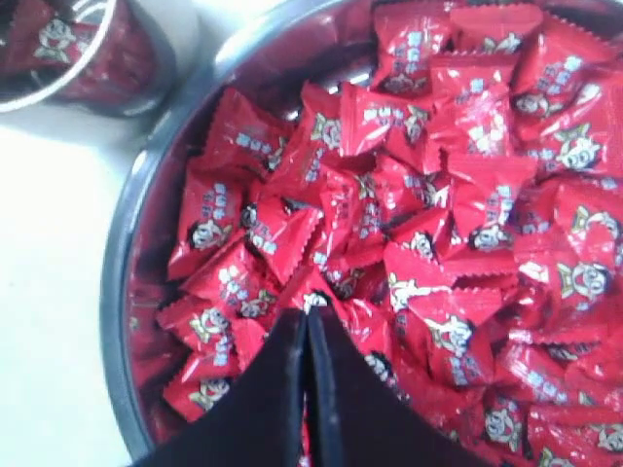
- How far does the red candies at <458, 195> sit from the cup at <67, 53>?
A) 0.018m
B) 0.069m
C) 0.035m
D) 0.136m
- D) 0.136m
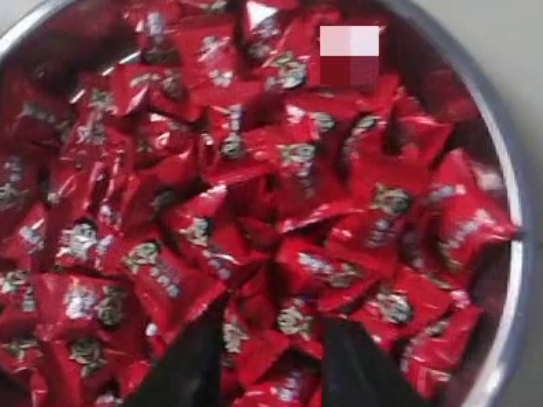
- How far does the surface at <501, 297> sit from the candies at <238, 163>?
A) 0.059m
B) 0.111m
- B) 0.111m
